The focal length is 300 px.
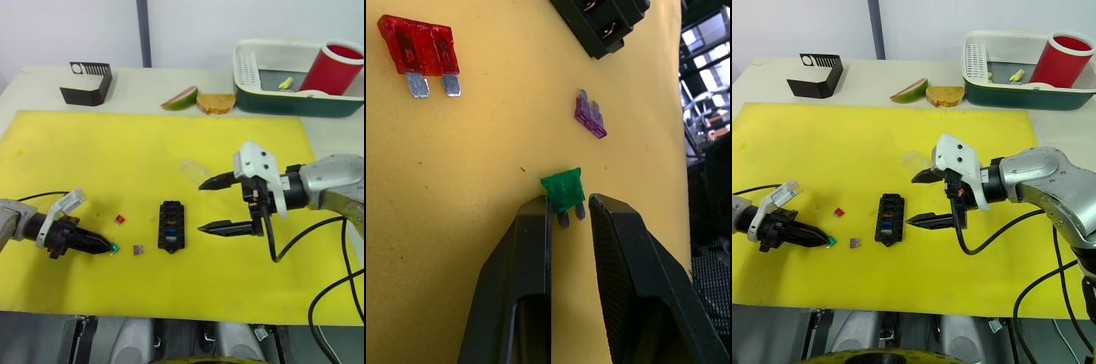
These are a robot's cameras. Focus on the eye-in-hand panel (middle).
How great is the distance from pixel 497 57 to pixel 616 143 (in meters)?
0.07

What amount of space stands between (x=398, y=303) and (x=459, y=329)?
1.5cm

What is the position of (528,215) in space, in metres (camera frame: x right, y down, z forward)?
(-0.006, 0.009, 0.081)

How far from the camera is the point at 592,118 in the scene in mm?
132

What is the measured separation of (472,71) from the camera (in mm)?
94

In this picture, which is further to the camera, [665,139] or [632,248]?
[665,139]

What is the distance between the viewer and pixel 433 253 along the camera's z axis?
69mm

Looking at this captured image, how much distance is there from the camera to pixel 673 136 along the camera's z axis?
0.22 metres

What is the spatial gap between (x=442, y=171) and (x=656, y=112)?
0.570ft

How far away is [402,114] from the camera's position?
0.241 ft

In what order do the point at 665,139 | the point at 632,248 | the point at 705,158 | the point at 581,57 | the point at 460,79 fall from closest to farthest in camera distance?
the point at 632,248, the point at 460,79, the point at 581,57, the point at 665,139, the point at 705,158

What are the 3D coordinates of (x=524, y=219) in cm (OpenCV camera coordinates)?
(-0.6, 1.0, 7.9)

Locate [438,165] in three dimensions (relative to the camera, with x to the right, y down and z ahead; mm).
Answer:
(-28, -4, 76)

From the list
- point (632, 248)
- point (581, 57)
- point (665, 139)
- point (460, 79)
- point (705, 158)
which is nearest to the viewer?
point (632, 248)

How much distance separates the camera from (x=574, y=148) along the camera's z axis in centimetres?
12.1

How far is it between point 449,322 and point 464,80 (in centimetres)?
6.7

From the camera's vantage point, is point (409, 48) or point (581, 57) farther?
point (581, 57)

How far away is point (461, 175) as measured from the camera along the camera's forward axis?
8.0 cm

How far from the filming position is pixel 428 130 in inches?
3.04

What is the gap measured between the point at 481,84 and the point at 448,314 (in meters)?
0.07

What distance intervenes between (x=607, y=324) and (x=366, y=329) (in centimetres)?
5.4

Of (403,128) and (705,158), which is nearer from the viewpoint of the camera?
(403,128)

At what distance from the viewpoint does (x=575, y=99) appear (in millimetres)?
134
